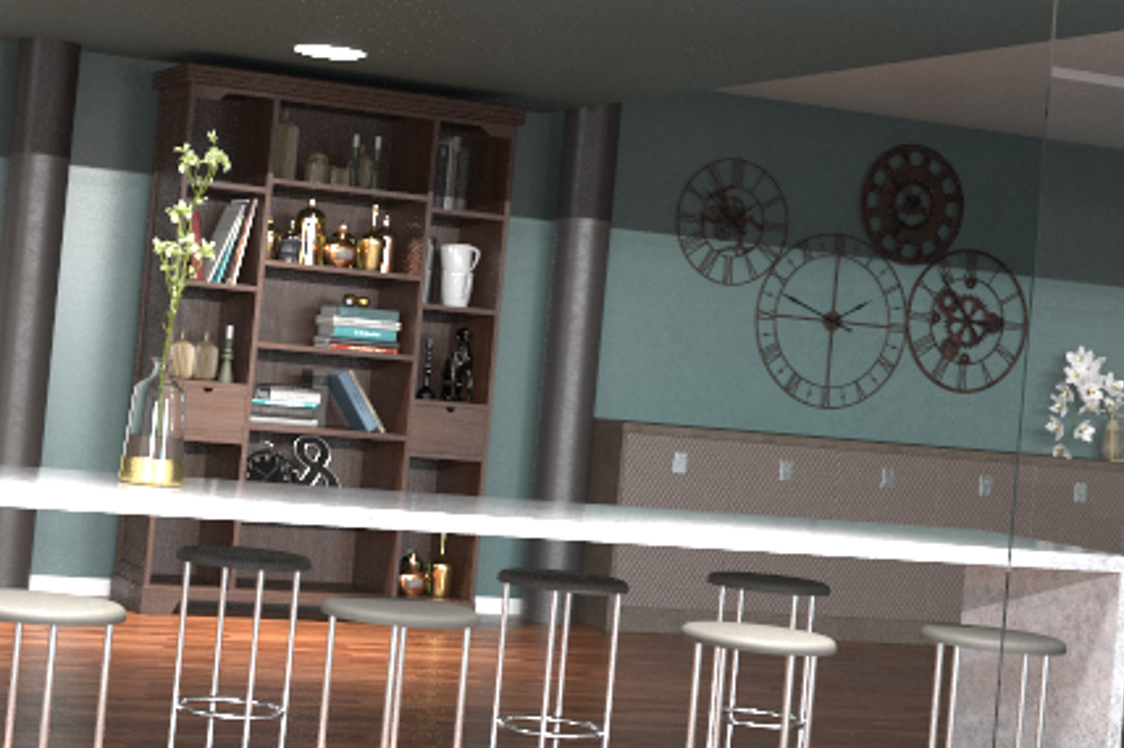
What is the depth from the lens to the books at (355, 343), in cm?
883.9
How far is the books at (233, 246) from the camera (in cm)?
863.7
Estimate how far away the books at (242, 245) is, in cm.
864.1
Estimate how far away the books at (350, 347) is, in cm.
883.7
